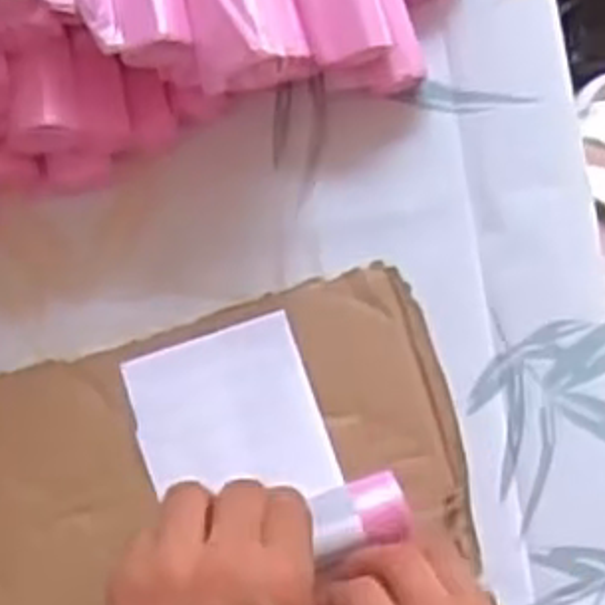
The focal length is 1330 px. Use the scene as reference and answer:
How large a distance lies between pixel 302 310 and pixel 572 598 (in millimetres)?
176

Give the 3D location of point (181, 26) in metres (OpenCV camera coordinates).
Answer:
(-0.049, -0.112, 0.553)

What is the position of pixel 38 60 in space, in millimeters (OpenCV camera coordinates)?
(-112, -102, 571)

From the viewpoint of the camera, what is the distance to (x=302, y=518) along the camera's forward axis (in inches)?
20.90

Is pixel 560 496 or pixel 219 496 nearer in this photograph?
pixel 219 496

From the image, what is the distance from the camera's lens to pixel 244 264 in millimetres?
623

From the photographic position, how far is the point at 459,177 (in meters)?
0.627

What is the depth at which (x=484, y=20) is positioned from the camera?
646mm

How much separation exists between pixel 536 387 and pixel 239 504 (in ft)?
0.505

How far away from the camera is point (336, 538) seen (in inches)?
22.04

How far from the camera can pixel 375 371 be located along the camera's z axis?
604mm

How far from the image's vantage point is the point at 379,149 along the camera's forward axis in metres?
0.633

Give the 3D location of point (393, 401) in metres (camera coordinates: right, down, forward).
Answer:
(0.041, 0.045, 0.600)

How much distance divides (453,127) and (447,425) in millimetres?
141

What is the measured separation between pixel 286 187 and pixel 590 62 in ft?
1.923

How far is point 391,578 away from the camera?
20.24 inches

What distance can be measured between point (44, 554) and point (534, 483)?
22.1cm

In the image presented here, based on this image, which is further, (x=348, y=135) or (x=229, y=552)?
(x=348, y=135)

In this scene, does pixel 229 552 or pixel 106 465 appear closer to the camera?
pixel 229 552

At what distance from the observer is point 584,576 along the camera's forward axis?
581mm

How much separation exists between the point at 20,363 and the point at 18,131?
0.347 ft
